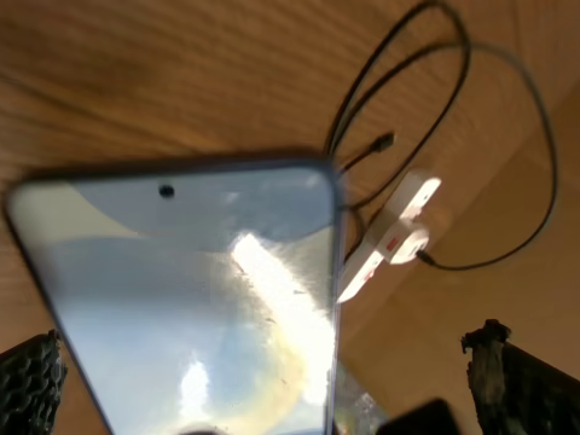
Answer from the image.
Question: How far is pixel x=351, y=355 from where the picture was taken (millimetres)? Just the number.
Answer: 939

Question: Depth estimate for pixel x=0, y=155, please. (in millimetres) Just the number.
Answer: 148

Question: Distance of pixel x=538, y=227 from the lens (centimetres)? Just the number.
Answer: 76.4

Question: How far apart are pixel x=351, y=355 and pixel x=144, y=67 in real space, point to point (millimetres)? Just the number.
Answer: 889

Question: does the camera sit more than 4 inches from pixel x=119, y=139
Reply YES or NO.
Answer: YES

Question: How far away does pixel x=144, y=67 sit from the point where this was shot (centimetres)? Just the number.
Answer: 16.7

